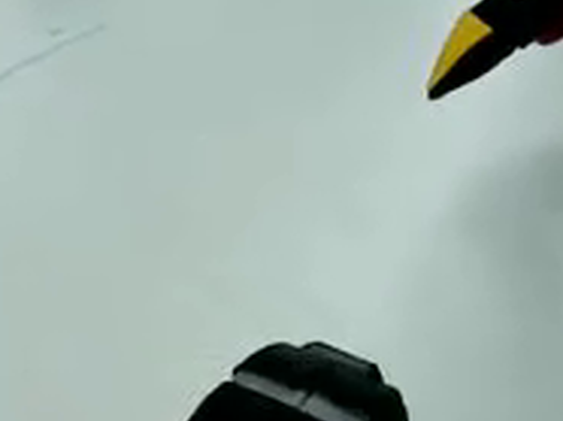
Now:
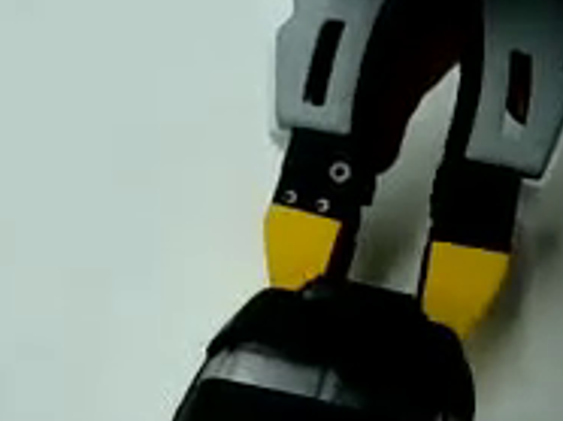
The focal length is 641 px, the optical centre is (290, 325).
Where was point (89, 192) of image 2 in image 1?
[182, 257]
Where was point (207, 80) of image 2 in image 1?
[292, 184]
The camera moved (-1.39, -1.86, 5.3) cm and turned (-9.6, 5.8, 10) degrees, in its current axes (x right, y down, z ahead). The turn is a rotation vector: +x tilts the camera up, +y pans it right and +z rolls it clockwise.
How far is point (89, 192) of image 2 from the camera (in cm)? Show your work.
In image 1: (182, 257)
Lens distortion: too large to triangulate
Depth by eye ≈ 23.1 cm
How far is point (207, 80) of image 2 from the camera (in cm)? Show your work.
In image 1: (292, 184)
Lens distortion: too large to triangulate
Depth by eye ≈ 27.7 cm
